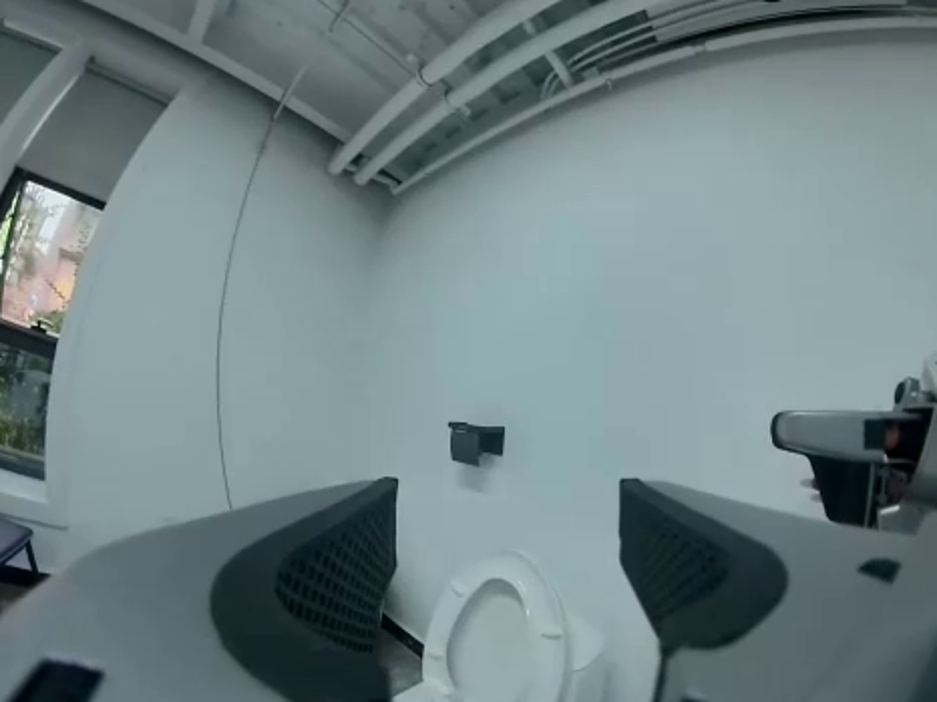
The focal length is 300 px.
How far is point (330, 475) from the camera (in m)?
1.50
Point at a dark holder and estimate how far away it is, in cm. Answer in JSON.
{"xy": [469, 441], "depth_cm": 94.8}
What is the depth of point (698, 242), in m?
0.78
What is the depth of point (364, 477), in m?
1.42
